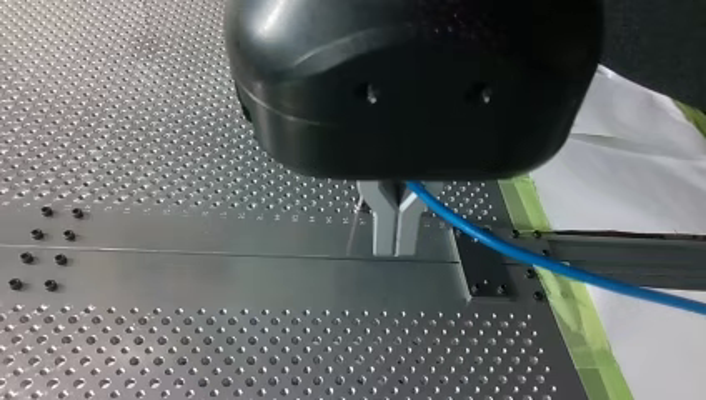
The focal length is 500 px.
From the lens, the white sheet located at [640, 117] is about 886 millimetres away.
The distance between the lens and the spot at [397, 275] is 554 millimetres.
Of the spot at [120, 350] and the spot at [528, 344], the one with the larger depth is the spot at [528, 344].
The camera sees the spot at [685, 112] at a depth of 919 millimetres.
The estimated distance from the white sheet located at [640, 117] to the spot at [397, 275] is 606 millimetres.
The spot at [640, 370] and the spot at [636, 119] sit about 518 millimetres from each other.
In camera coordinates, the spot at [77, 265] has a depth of 495 millimetres.
